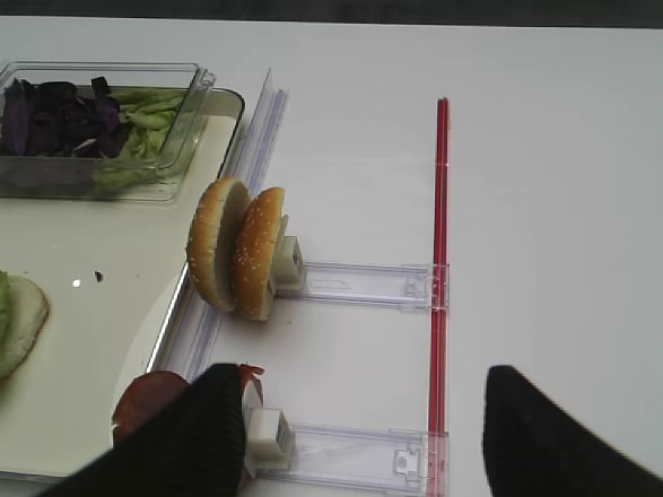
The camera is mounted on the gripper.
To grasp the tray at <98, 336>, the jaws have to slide left.
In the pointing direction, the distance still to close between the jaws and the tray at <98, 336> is twenty-five centimetres.
